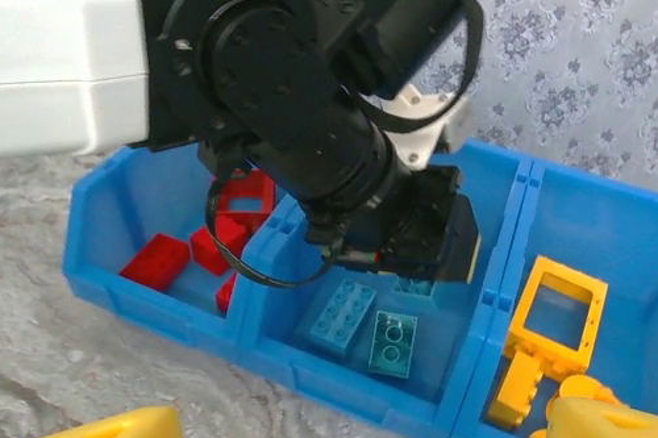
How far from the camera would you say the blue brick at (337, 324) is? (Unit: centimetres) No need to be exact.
41 centimetres.

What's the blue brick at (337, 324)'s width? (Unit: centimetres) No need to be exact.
3 centimetres.

